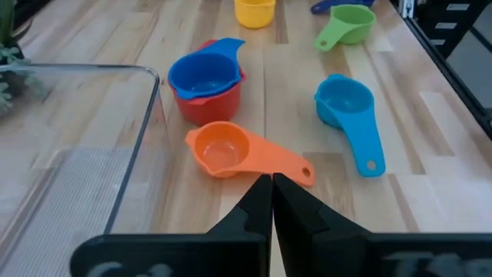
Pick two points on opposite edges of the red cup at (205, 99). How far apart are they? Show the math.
True span ≈ 7.2 cm
Edge pixels: (177, 105), (239, 92)
Apparent span = √((239 - 177)² + (105 - 92)²) = 63 px
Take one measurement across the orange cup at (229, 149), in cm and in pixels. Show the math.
True span ≈ 11.5 cm
Edge pixels: (190, 146), (301, 157)
Apparent span = √((301 - 190)² + (157 - 146)²) = 112 px
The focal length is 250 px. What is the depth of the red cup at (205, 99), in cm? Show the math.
Depth = focal length · true span / apparent span = 250 · 7.2 / 63 = 28.6 cm
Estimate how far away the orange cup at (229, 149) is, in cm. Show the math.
Depth = focal length · true span / apparent span = 250 · 11.5 / 112 = 25.7 cm
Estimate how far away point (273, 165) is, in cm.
24.5
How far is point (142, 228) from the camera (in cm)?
22.8
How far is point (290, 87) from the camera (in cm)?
35.0
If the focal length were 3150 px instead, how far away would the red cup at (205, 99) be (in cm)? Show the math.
Depth = focal length · true span / apparent span = 3150 · 7.2 / 63 = 360.0 cm
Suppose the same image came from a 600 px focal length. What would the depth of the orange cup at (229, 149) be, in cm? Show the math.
Depth = focal length · true span / apparent span = 600 · 11.5 / 112 = 61.6 cm
